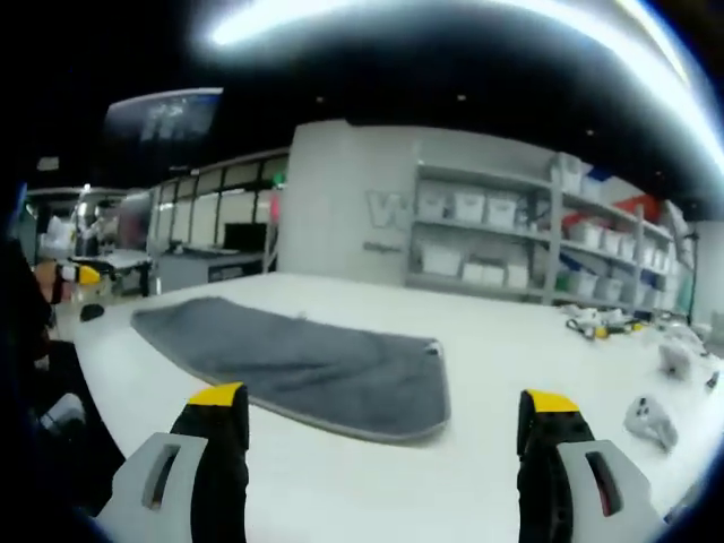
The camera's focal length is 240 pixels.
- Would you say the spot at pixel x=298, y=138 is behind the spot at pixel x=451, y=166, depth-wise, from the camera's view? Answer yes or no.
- yes
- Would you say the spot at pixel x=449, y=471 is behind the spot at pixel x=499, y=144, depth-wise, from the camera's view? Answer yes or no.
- no
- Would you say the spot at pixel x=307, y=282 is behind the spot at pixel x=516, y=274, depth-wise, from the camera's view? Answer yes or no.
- no
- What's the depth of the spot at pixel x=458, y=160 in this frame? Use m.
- Roughly 2.57 m.
